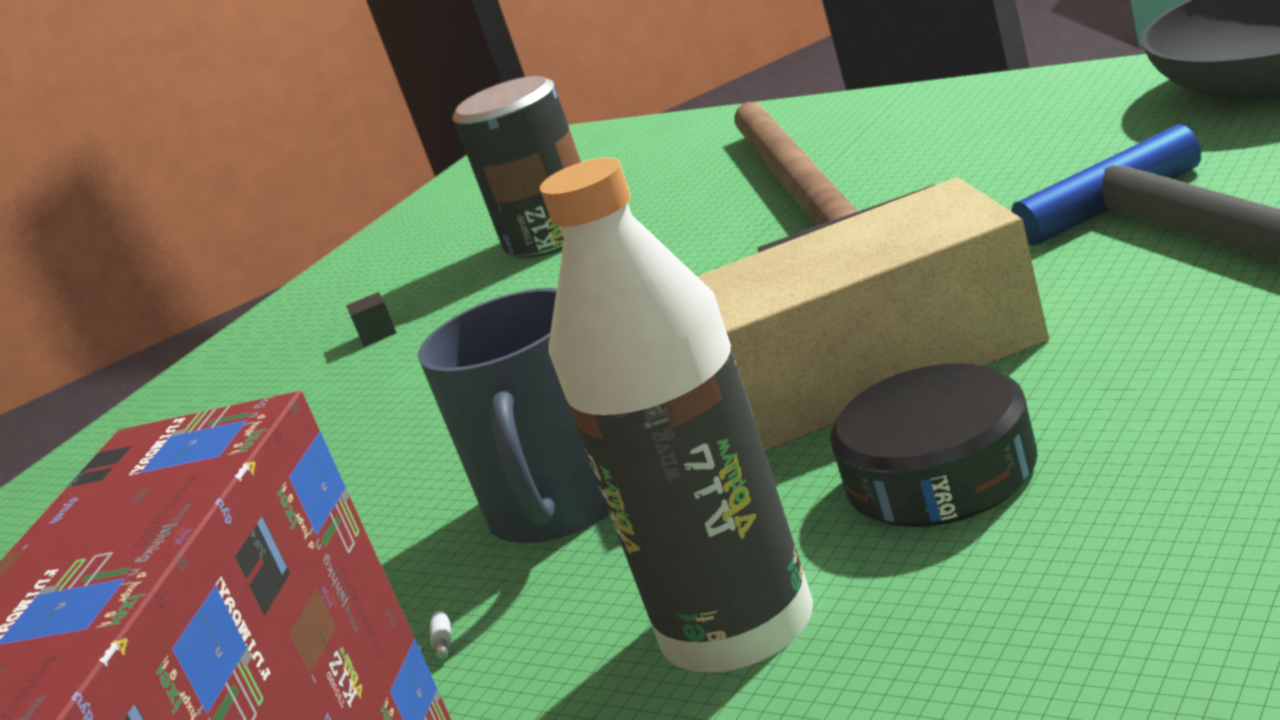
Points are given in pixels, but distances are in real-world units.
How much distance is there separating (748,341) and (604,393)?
0.18 meters

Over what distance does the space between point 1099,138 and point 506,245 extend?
16.01 inches

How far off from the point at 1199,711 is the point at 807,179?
54.4cm

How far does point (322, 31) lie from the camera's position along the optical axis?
3.63m

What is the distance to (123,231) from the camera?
140.08 inches

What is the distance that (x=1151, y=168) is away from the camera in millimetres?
879

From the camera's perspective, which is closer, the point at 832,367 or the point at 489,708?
the point at 489,708

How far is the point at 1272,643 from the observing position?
1.767ft

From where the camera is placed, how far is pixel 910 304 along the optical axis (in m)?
0.75

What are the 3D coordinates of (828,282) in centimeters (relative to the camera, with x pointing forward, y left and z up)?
(75.1, -8.9, 3.7)

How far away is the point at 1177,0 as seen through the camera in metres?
3.26

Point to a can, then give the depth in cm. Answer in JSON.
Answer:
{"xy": [517, 159], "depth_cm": 107.7}

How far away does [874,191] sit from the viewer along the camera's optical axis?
3.361ft

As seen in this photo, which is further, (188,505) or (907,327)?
(907,327)

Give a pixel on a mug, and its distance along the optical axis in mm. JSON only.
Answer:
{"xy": [513, 417], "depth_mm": 703}

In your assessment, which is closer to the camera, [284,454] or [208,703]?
[208,703]

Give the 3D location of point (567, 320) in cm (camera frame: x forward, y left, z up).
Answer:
(57.4, 2.6, 1.4)

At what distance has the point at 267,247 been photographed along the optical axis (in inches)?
145.89

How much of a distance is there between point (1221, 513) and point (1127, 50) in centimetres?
295.9
